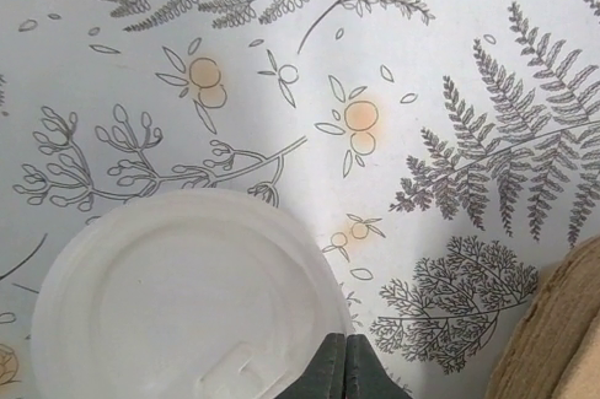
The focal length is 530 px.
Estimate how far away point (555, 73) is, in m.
0.208
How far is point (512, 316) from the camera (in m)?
0.229
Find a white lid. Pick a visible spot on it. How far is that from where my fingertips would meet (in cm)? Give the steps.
Where the fingertips would meet: at (348, 338), depth ≈ 14.9 cm
White lid: at (189, 306), depth ≈ 18.3 cm
Ahead = object depth − fingertip depth = 18.3 − 14.9 = 3.4 cm
Right of the fingertips ≈ -5.5 cm
Down from the fingertips ≈ -0.7 cm
Straight-line distance = √(ahead² + right² + down²) = √(3.4² + (-5.5)² + (-0.7)²) = 6.5 cm
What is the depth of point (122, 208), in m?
0.189
